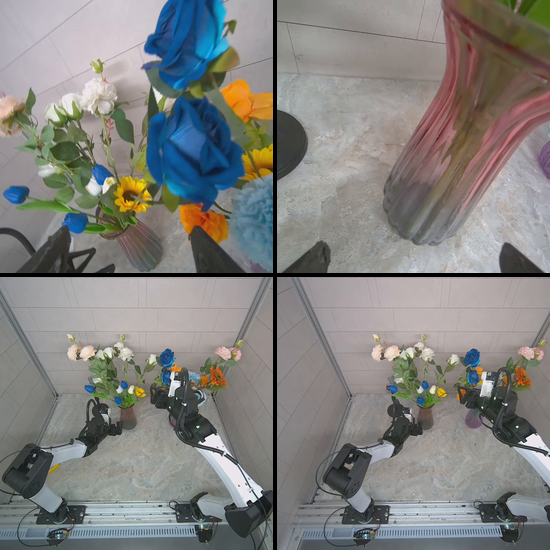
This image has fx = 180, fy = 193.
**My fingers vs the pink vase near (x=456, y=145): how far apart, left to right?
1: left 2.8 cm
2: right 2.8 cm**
2

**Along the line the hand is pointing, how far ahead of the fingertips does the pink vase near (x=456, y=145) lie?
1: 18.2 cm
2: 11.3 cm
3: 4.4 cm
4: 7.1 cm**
3

